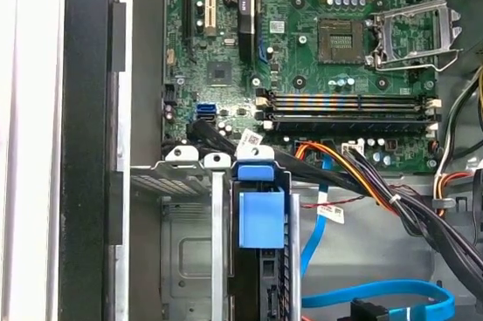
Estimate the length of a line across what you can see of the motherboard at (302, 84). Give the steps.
Actual size: about 24.0 cm
Endpoints: (164, 84), (435, 84)
Size in pixels = 435 - 164 = 271 px
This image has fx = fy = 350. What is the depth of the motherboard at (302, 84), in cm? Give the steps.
Distance from the camera = focal length * actual size / size in pixels = 350 * 24.0 / 271 = 31.0 cm
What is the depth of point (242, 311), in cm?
16.4
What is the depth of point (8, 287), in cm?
31.0
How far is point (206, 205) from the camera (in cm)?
31.4
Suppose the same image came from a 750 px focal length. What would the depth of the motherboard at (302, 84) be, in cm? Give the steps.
Distance from the camera = focal length * actual size / size in pixels = 750 * 24.0 / 271 = 66.4 cm
